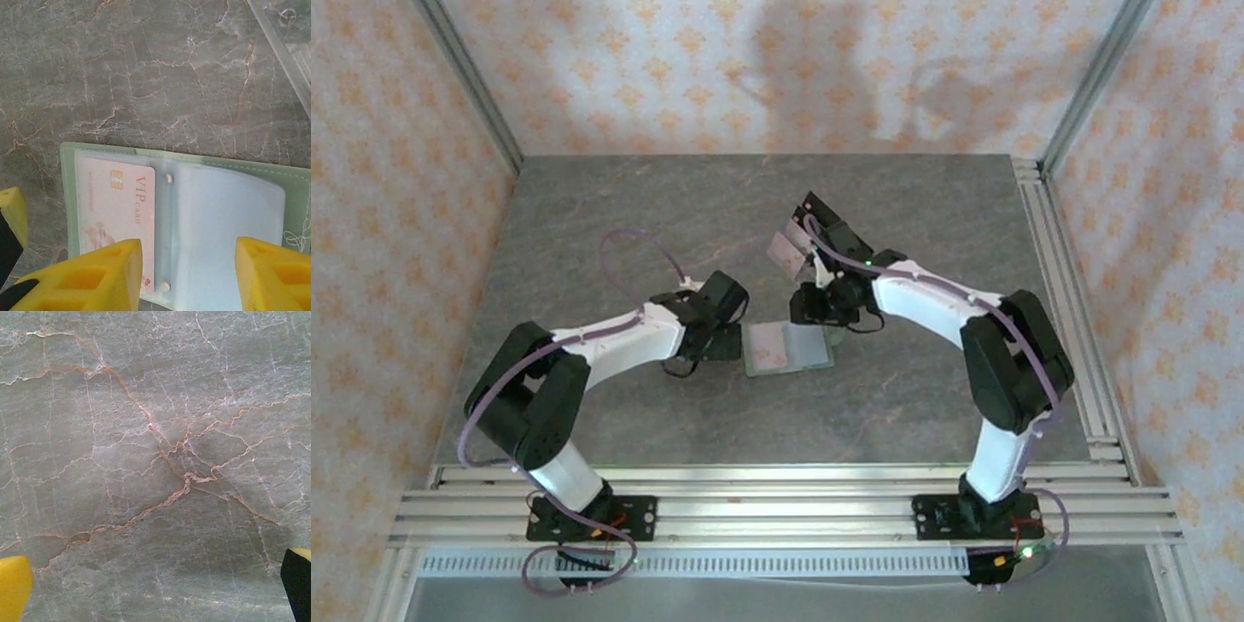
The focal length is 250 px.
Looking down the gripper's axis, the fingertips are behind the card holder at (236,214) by 42 millimetres.
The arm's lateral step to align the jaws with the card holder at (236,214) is 27 millimetres to the right.
